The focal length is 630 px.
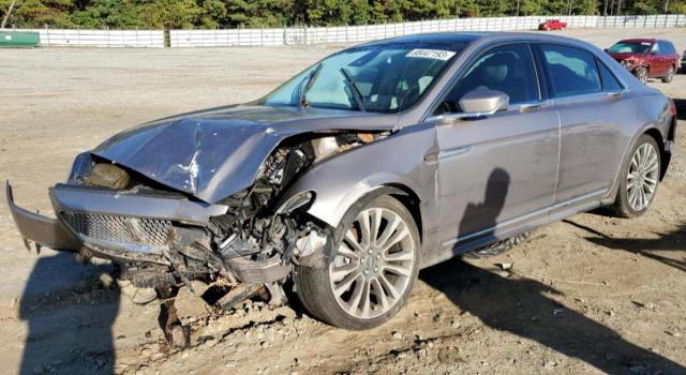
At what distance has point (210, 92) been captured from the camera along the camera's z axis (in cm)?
1766

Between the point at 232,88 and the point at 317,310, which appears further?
the point at 232,88

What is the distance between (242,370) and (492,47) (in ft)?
9.10

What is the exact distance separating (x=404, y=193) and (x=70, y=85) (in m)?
18.6

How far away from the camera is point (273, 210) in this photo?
331 centimetres

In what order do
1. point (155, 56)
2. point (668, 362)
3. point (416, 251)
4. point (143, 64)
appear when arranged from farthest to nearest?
point (155, 56), point (143, 64), point (416, 251), point (668, 362)

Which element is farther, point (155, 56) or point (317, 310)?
point (155, 56)

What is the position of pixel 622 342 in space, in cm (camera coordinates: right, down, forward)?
(155, 86, 348)

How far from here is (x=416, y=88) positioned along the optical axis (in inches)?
162

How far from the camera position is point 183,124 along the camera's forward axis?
3670mm

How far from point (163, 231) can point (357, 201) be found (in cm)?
105

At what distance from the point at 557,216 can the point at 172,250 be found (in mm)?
3014

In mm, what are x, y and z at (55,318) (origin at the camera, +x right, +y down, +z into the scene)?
(-1757, 802, 3838)

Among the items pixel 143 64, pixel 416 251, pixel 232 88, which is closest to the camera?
pixel 416 251

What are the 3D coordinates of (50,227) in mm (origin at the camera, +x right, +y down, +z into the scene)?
(-1686, 232, 3629)

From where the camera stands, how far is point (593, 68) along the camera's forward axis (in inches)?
211

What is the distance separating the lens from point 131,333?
3.65 m

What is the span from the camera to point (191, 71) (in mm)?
26547

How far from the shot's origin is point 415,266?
3.84m

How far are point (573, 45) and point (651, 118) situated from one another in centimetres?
112

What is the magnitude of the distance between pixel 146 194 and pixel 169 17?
6346cm

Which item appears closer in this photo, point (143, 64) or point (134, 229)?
point (134, 229)

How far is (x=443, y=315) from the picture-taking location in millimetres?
3859
